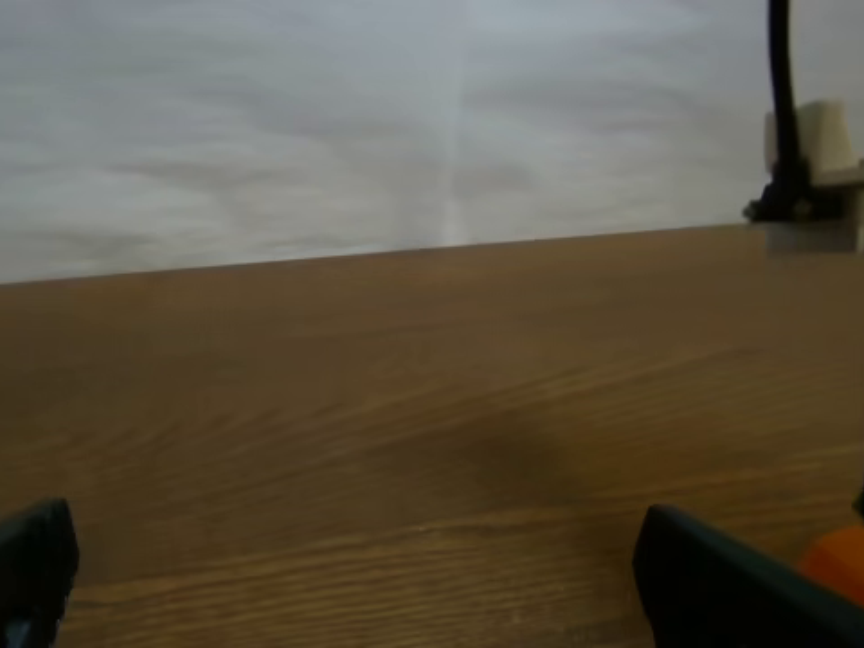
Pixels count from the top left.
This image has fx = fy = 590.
the small orange cube at (x=852, y=560) distance from lens: 22.3cm
up-down alignment to the small orange cube at (x=852, y=560), tool frame: down 10.6cm
the small orange cube at (x=852, y=560) sideways distance from gripper: right 18.8cm
